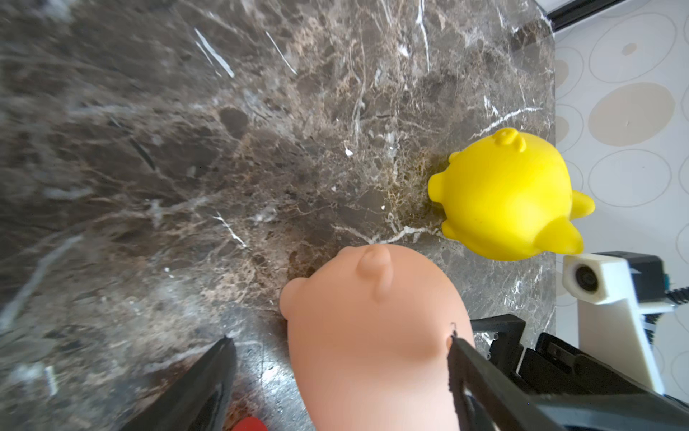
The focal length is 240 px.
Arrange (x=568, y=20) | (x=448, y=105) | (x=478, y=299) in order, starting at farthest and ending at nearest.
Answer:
(x=568, y=20), (x=478, y=299), (x=448, y=105)

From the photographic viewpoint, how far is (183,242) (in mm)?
132

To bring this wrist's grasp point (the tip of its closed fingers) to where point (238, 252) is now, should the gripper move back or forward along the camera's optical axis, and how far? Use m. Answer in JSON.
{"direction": "forward", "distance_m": 0.053}

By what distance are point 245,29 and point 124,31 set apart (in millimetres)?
61

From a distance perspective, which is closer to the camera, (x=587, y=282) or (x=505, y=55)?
(x=587, y=282)

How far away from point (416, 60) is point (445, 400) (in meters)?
0.260

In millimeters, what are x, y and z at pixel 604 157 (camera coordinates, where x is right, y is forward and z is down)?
(535, 488, -111)

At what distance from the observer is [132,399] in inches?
4.77

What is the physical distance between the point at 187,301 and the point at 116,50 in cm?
12.2

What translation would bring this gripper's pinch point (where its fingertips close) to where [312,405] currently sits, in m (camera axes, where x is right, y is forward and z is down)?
(-0.014, 0.018, 0.033)

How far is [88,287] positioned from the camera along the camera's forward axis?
0.365ft

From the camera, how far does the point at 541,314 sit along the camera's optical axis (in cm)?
47.4

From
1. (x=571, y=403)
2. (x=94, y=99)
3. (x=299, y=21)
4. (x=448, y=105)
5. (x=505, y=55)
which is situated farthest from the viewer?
(x=505, y=55)

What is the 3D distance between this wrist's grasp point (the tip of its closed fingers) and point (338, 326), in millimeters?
21

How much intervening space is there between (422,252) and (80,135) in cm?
25.9

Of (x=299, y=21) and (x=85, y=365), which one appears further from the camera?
(x=299, y=21)

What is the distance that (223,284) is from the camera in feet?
0.473

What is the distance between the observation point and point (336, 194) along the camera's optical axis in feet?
0.620

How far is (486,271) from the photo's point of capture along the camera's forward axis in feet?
1.106

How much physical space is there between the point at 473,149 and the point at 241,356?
0.239 meters

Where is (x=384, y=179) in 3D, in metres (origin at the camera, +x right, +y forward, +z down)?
(0.039, 0.219, -0.030)

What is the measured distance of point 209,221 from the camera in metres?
0.139

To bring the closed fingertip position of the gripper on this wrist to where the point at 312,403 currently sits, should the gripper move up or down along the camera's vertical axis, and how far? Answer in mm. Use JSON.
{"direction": "down", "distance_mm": 33}

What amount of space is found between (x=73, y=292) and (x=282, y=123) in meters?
0.133

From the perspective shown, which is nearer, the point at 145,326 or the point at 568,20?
the point at 145,326

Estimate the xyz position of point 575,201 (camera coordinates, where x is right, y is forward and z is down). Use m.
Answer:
(0.211, 0.217, -0.012)

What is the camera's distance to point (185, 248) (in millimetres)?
133
